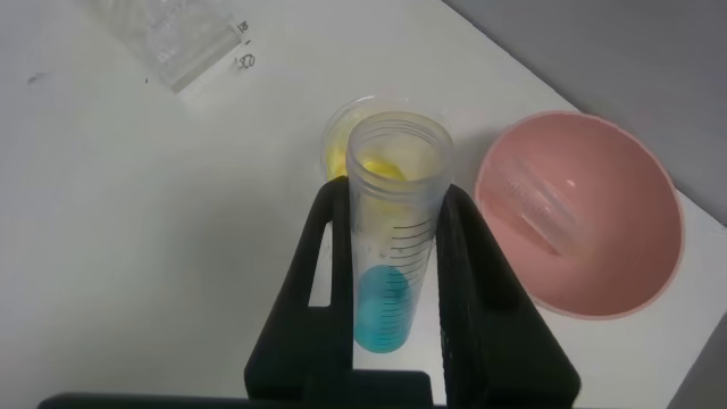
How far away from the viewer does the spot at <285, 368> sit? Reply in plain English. The spot at <285, 368> has a depth from the camera of 68 mm.
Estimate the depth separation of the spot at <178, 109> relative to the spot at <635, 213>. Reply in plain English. Compared with the spot at <635, 213>, the spot at <178, 109> is farther from the lens by 52 mm.
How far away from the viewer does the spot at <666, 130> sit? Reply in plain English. The distance from the camera to the spot at <666, 130> comes out to 313 mm.
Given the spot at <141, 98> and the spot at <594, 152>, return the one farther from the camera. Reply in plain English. When the spot at <141, 98> and the spot at <594, 152> are compared by camera distance, the farther is the spot at <141, 98>.
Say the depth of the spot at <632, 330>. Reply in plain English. From where the picture was taken, the spot at <632, 330> is about 308 mm away.
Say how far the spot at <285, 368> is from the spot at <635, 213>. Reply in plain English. Going straight from the spot at <285, 368> to the spot at <635, 213> covers 311 mm.
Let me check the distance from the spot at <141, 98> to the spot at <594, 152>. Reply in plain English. The real-world distance between the spot at <141, 98> and the spot at <594, 152> is approximately 392 mm.
